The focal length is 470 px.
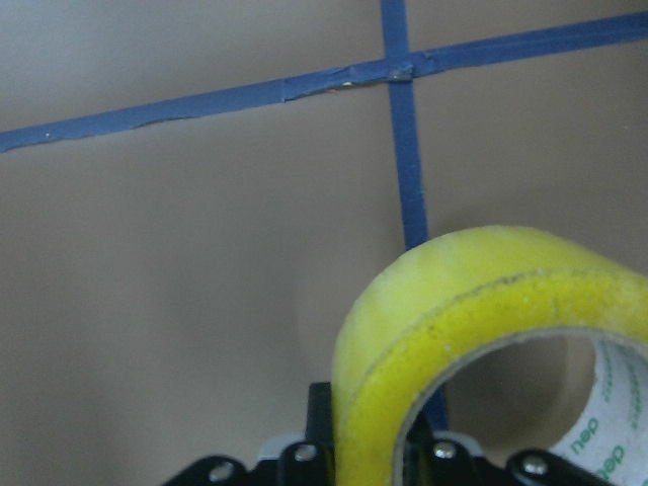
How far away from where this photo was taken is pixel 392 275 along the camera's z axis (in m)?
0.149

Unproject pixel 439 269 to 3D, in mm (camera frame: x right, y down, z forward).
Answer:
(30, 8, 128)

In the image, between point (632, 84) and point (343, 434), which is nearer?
point (343, 434)

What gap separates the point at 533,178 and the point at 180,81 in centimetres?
15.2

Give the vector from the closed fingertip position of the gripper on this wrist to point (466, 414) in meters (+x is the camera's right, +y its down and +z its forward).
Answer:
(0.046, 0.012, 0.034)

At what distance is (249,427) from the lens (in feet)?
0.699

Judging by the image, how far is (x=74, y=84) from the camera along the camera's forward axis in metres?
0.211

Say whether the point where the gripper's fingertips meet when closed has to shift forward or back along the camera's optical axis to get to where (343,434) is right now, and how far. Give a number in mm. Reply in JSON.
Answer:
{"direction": "back", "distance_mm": 42}

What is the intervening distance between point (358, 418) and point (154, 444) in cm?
15.2

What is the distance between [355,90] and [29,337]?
0.196 meters

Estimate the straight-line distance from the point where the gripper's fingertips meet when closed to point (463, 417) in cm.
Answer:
5.8

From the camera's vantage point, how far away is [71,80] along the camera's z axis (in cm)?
21.1

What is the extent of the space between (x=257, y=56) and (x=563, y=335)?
16.8cm

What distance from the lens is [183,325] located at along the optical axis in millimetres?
214

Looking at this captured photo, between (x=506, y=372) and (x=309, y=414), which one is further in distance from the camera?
(x=506, y=372)

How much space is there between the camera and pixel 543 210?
0.183 m

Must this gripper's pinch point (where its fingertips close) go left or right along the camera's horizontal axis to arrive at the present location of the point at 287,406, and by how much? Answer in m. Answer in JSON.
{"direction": "left", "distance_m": 0.030}

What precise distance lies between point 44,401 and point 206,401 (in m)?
0.087

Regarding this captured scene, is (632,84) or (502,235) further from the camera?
(632,84)

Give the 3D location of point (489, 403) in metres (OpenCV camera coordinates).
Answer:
(0.065, 0.067, 0.192)

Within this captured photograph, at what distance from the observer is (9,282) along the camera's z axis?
22.7 centimetres

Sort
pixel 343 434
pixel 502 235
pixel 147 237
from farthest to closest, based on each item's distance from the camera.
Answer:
pixel 147 237 → pixel 502 235 → pixel 343 434

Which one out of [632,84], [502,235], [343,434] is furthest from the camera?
[632,84]

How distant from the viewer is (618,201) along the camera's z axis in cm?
17.8

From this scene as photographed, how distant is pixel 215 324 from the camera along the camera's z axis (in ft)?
0.692

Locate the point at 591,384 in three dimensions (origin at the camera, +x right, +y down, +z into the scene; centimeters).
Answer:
(10.3, 5.7, 18.4)

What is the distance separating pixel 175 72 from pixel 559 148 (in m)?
0.162
